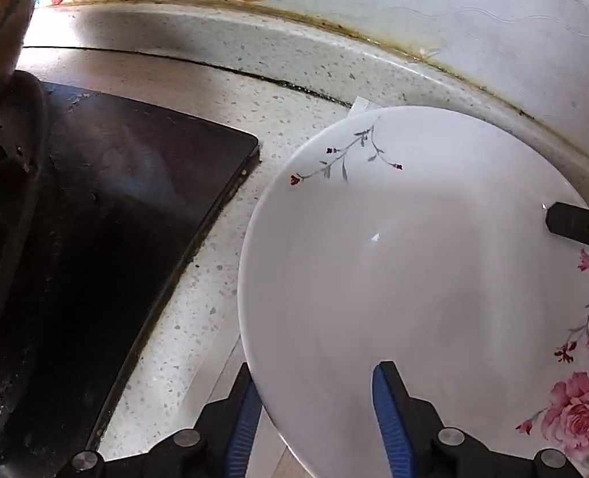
The range from the camera to the spot at x=371, y=352 is fourteen centimetres.
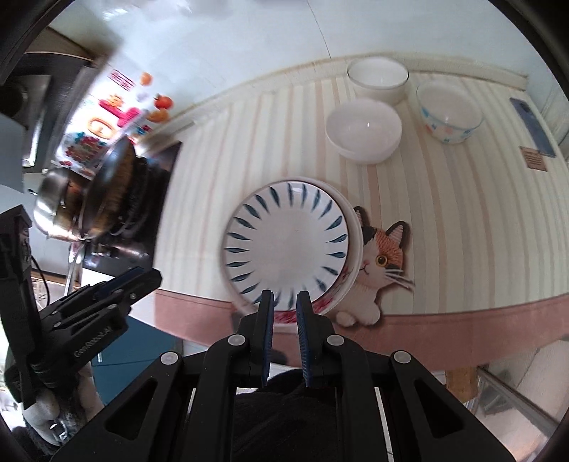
The range from the camera to the spot at x=355, y=337 is twenty-six centimetres.
